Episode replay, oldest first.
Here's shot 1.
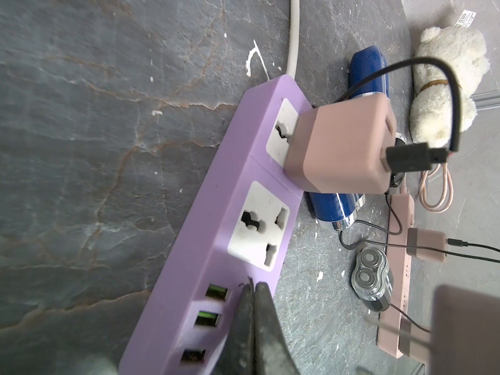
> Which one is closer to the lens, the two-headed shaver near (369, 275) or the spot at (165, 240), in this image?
the spot at (165, 240)
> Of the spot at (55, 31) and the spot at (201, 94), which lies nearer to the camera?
the spot at (55, 31)
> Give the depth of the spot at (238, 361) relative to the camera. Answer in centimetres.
6.3 centimeters
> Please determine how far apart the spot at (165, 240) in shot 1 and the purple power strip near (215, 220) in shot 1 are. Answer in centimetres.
3.1 centimeters
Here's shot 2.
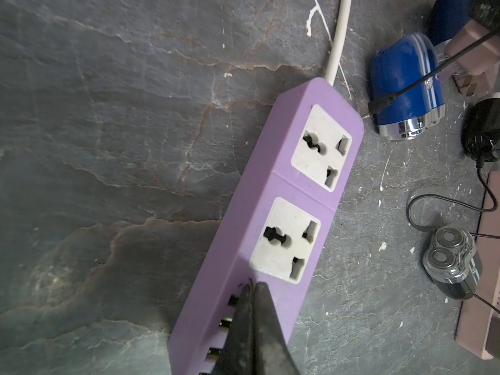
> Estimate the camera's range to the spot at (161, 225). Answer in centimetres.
10.9 centimeters
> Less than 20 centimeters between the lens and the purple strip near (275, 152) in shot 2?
yep
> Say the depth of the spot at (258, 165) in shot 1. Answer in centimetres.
10.2 centimeters
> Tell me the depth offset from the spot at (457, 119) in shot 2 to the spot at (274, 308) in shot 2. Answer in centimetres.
-15.9 centimeters
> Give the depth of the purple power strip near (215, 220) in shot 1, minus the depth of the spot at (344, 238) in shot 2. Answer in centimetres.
-7.8 centimeters
